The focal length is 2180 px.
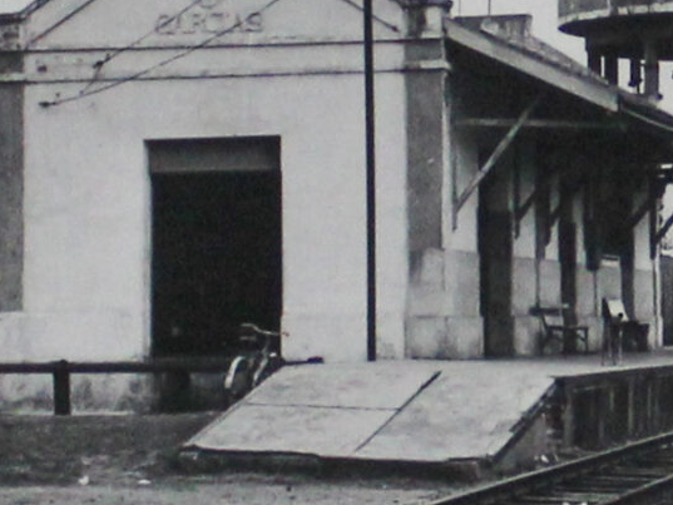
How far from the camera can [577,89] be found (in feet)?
86.2

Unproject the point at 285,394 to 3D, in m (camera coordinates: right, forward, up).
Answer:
(-0.50, 21.15, -1.37)

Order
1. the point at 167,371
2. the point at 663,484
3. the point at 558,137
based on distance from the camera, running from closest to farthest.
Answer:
the point at 663,484 → the point at 167,371 → the point at 558,137

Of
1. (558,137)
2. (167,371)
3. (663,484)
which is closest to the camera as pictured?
(663,484)

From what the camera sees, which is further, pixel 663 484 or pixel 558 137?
pixel 558 137

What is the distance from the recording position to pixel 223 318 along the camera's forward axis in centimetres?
2835

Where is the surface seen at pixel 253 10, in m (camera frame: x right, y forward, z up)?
(-1.03, 27.09, 3.01)

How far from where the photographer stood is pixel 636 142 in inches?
1264

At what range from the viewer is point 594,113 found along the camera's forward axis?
28.0 m

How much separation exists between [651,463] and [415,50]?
25.2 feet

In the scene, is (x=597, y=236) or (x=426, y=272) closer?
(x=426, y=272)

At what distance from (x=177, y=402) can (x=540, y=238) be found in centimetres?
735

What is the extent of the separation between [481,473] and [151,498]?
308 centimetres

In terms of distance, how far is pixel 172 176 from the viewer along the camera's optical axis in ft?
90.8

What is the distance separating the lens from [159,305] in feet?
91.1

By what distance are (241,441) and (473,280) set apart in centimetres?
865

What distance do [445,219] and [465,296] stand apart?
1.39m

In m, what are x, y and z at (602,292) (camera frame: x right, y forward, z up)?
(4.48, 36.78, -0.68)

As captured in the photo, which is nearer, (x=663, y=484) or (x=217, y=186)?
(x=663, y=484)

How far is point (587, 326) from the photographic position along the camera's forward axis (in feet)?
111

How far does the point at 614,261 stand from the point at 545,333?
6633 millimetres

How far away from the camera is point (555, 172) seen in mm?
31812

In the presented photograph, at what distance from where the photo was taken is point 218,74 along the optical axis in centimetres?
2721
